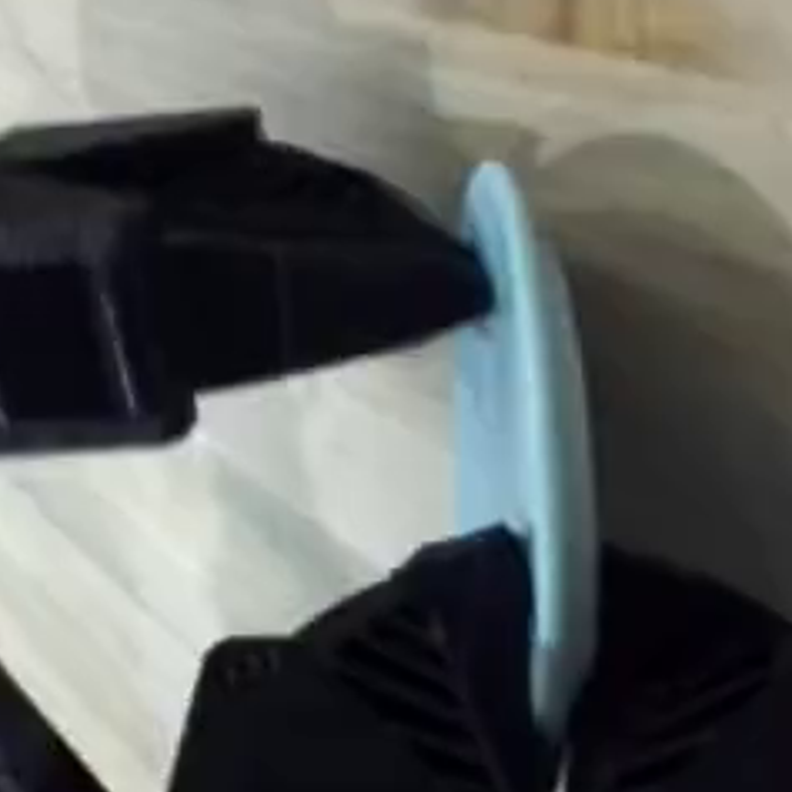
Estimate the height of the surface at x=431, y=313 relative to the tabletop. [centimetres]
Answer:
3.5
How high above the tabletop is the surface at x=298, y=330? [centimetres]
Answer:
5.6
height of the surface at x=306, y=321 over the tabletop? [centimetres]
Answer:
5.5
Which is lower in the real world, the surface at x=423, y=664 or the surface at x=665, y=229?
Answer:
surface at x=665, y=229
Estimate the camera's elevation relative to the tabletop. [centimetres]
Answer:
15.3
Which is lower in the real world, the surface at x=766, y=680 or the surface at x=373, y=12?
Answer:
surface at x=373, y=12
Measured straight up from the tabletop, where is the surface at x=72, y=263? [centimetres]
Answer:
8.7
